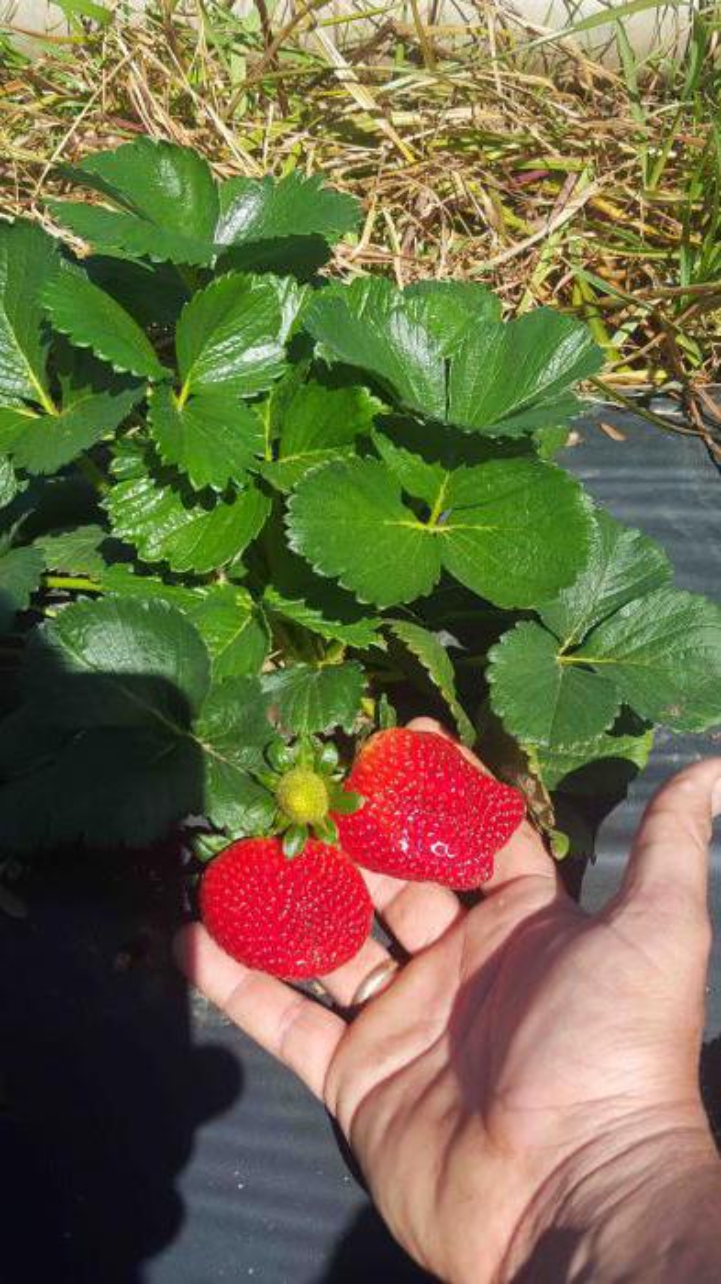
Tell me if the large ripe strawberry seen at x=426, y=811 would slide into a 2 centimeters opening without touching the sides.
no
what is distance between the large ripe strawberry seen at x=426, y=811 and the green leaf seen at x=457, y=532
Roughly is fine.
8 centimeters
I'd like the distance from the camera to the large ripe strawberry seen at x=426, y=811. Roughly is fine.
55 centimeters
